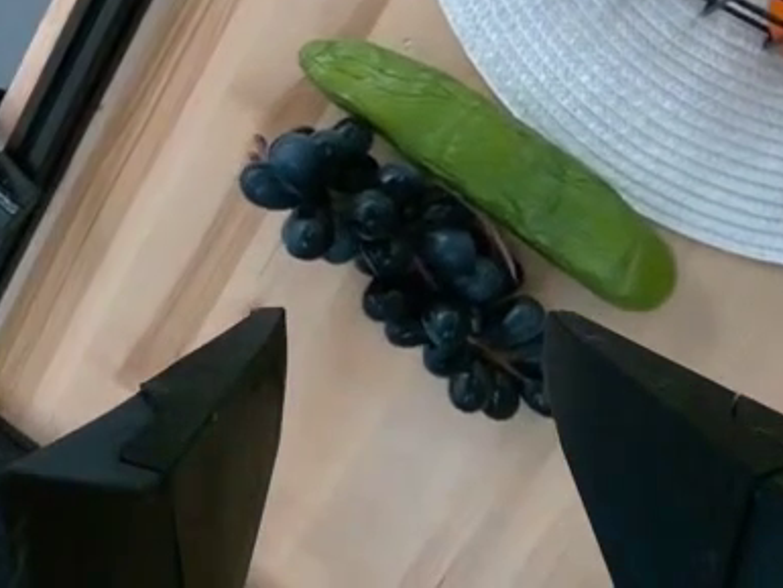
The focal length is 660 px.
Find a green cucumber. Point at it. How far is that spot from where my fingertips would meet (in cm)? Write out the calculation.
Where the fingertips would meet: at (429, 342), depth ≈ 11.0 cm
Green cucumber: at (519, 180), depth ≈ 23.3 cm
Ahead = object depth - fingertip depth = 23.3 - 11.0 = 12.3 cm
Right of the fingertips ≈ 4.3 cm
Down from the fingertips ≈ -3.6 cm
Distance = √(ahead² + right² + down²) = √(12.3² + 4.3² + (-3.6)²) = 13.5 cm
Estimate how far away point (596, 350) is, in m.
0.088
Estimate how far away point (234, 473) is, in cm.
7.7
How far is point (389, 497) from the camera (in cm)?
28.4
